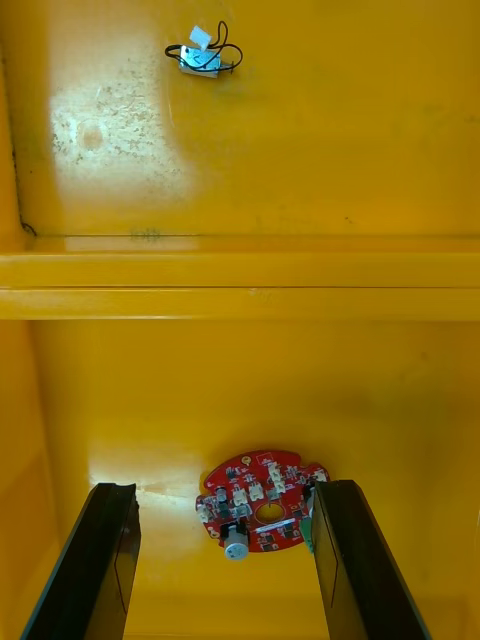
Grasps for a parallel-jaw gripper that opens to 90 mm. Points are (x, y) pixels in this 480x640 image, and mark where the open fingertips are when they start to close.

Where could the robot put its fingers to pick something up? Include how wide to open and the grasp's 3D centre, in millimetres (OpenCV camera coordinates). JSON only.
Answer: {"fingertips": [[178, 91], [228, 31]], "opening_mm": 40, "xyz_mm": [-14, -132, 207]}

